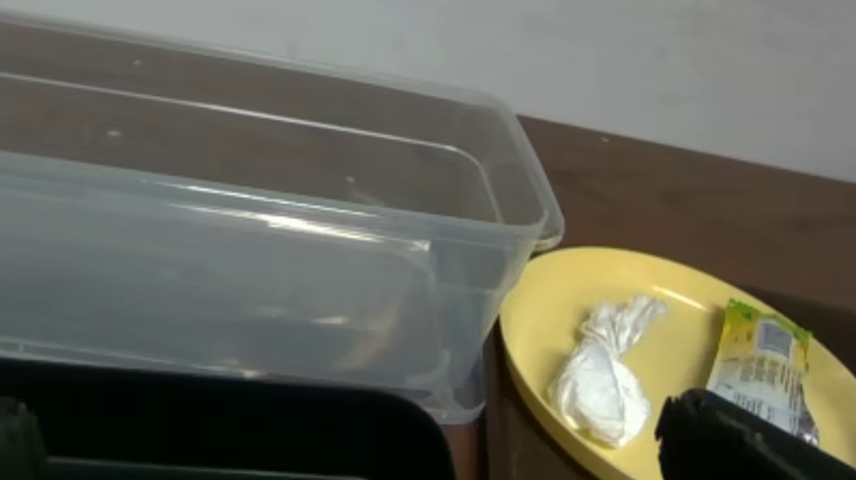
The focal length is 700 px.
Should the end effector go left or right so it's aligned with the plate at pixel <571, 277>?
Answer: To reach the plate at pixel <571, 277>, the hand has to go right.
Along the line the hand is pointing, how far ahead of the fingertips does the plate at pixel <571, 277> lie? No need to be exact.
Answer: The forward distance from the fingertips along the approach axis to the plate at pixel <571, 277> is 10 inches.
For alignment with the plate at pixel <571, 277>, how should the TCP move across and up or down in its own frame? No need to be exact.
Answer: To line the gripper up with the plate at pixel <571, 277> in its own frame, it should move 5 inches to the right and 6 inches down.
